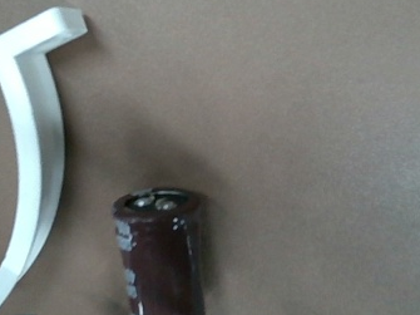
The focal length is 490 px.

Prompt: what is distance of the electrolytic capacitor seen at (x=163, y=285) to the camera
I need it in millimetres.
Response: About 151 millimetres.

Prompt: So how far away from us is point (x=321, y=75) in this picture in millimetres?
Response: About 164 millimetres.

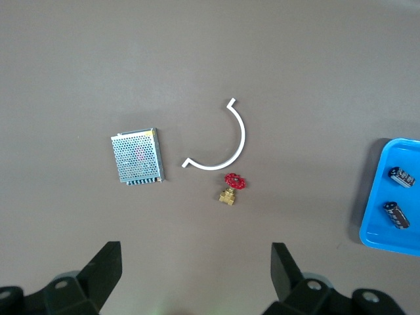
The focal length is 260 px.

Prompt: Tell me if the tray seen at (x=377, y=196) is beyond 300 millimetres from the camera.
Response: Yes.

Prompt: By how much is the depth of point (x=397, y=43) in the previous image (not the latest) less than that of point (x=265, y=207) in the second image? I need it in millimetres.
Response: 467 millimetres.

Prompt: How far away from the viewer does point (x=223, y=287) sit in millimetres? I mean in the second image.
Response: About 667 millimetres.

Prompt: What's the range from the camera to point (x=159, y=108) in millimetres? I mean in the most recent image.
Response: About 607 millimetres.

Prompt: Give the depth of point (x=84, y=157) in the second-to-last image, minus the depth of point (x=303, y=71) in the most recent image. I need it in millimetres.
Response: -408 millimetres.

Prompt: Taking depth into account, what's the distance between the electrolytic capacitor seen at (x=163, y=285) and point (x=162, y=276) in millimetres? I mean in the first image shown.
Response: About 3 millimetres.

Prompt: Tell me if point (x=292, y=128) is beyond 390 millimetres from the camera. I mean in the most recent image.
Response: Yes.

